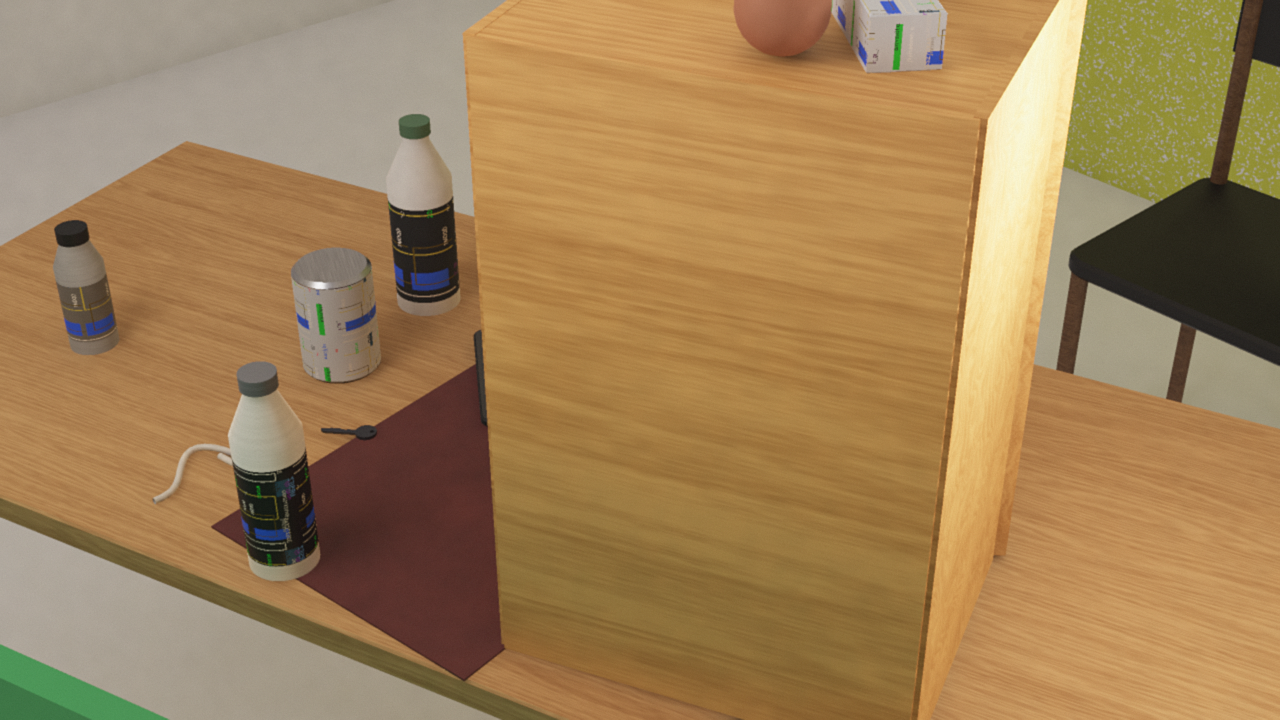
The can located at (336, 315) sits 1.54 metres from the camera.
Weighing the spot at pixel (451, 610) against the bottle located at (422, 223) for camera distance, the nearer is the spot at pixel (451, 610).
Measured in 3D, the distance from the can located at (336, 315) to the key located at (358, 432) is 0.11 metres.
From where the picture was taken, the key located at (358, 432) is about 1.51 metres away.
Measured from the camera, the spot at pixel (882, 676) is 1.14 metres away.
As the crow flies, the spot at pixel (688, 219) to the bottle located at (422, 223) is 0.67 metres.
